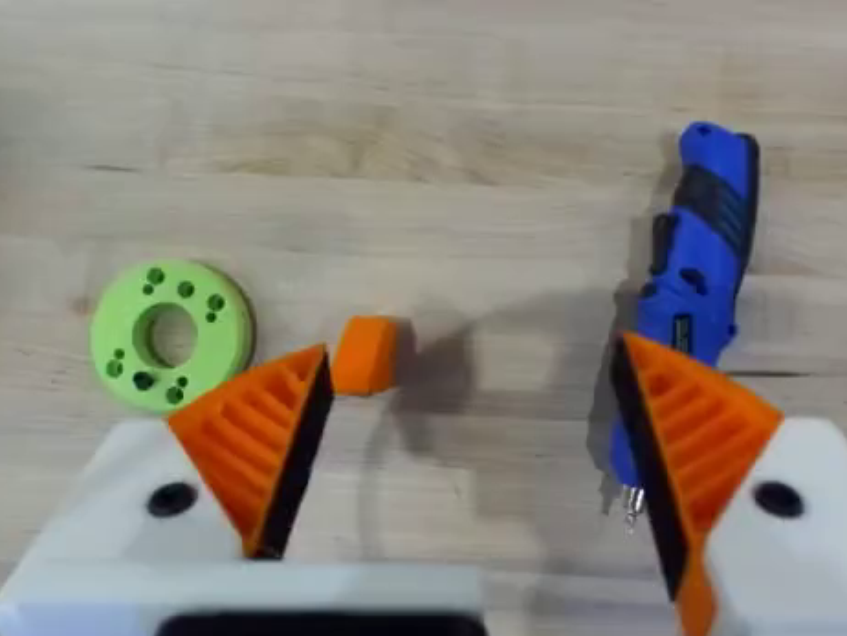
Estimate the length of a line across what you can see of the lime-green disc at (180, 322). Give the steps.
Physical size ≈ 9.2 cm
Opposite edges: (97, 372), (238, 289)
Size in pixels = √((238 - 97)² + (372 - 289)²) = 164 px
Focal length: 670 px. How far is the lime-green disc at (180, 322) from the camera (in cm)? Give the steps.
Depth = focal length × physical size / size in pixels = 670 × 9.2 / 164 = 37.6 cm
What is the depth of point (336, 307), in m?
0.401
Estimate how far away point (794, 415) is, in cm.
39.0
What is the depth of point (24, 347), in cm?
40.5
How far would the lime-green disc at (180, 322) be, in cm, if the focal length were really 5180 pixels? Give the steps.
Depth = focal length × physical size / size in pixels = 5180 × 9.2 / 164 = 290.6 cm
